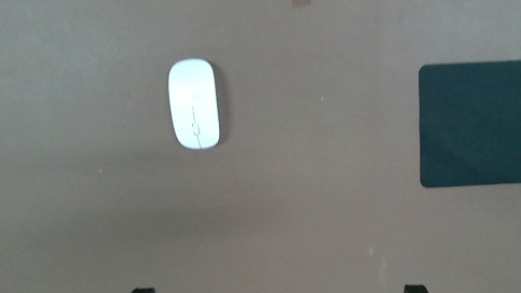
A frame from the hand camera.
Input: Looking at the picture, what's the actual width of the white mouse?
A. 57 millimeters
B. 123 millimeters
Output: A
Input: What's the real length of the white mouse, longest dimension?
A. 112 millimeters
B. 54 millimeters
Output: A
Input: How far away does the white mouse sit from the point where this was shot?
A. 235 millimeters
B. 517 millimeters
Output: B
